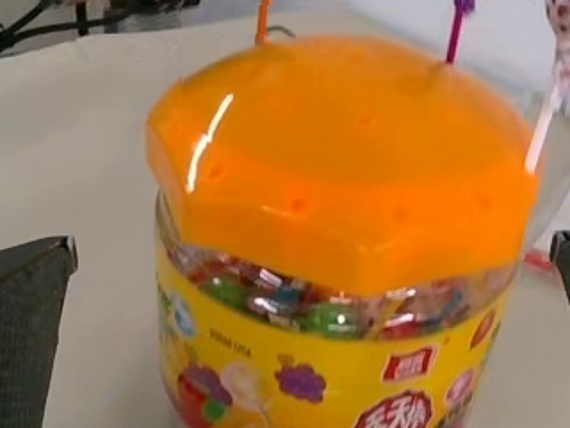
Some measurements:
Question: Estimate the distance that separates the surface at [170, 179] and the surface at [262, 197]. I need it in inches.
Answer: Straight line: 1.6 inches.

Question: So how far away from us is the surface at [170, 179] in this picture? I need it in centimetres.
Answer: Looks like 23.7 centimetres.

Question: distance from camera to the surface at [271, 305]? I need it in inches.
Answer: Maybe 9.0 inches.

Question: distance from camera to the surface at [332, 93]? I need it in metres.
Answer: Around 0.236 metres.

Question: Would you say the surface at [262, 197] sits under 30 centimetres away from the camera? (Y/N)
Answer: Y

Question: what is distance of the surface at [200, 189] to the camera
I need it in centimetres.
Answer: Approximately 22.2 centimetres.

